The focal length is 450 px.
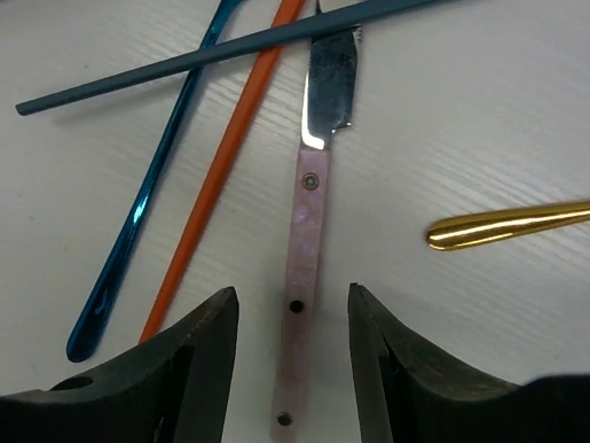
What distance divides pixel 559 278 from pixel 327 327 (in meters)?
0.089

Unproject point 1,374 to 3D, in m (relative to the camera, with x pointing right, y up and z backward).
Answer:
(-0.126, -0.066, -0.194)

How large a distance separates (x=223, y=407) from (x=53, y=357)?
10.3 cm

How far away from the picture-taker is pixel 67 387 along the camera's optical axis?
7.3 cm

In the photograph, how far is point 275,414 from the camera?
17.9 cm

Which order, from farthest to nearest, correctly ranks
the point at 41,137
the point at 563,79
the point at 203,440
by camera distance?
the point at 41,137
the point at 563,79
the point at 203,440

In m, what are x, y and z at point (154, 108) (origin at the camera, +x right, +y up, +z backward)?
(-0.053, 0.043, -0.175)

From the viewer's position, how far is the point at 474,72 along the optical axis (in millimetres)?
160

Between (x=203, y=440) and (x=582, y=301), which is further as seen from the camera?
(x=582, y=301)

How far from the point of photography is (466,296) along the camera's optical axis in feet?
0.550

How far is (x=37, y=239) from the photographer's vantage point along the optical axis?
186 mm

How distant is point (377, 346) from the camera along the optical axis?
0.309 ft

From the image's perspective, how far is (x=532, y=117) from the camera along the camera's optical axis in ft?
0.522

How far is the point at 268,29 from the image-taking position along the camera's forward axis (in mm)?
163

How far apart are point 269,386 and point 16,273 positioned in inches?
4.51

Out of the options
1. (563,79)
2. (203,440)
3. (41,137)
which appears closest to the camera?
(203,440)

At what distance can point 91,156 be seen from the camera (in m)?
0.180

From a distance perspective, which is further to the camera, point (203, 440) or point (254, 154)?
point (254, 154)

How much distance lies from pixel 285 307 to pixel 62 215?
0.097 metres

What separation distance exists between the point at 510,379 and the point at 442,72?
0.118m

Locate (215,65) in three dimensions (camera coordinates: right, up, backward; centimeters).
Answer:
(-2.9, 5.7, -17.1)

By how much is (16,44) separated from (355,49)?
0.428ft
